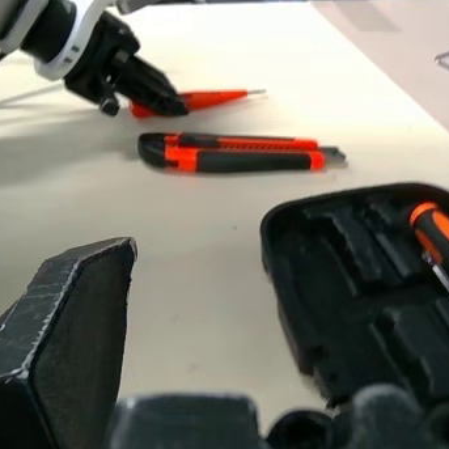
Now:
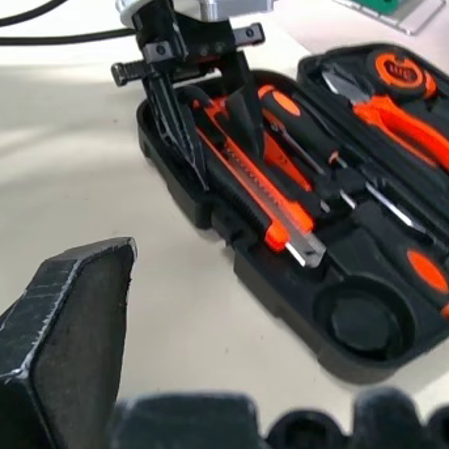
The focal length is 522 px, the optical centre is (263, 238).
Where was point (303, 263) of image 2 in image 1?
out of view
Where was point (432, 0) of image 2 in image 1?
out of view
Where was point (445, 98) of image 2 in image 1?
out of view
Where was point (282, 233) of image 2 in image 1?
hidden
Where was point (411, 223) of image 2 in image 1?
out of view
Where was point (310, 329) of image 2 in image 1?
out of view
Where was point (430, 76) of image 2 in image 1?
out of view
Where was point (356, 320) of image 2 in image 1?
out of view
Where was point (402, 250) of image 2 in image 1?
out of view
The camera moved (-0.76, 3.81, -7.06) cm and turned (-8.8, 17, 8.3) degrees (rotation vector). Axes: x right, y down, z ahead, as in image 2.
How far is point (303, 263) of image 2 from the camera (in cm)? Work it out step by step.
Match in image 1: out of view, so can't triangulate
Depth ≈ 28.8 cm
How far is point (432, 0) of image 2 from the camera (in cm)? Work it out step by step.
Match in image 1: out of view, so can't triangulate
Depth ≈ 64.6 cm
